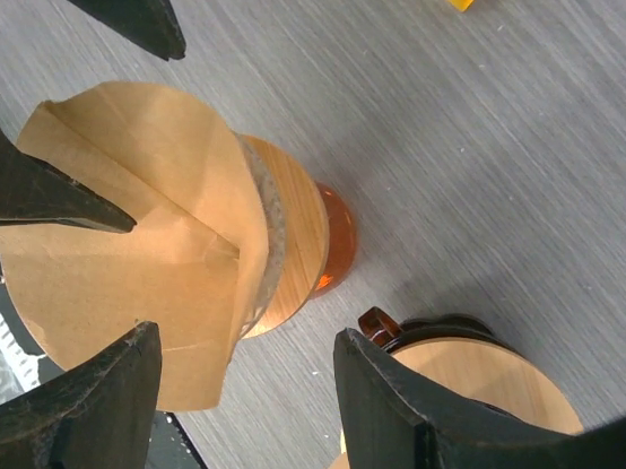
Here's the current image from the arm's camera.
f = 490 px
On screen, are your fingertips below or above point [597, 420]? above
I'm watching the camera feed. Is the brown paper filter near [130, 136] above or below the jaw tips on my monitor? above
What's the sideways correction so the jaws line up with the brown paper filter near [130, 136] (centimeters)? 4.1 centimeters to the left
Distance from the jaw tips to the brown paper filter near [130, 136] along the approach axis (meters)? 0.066 meters
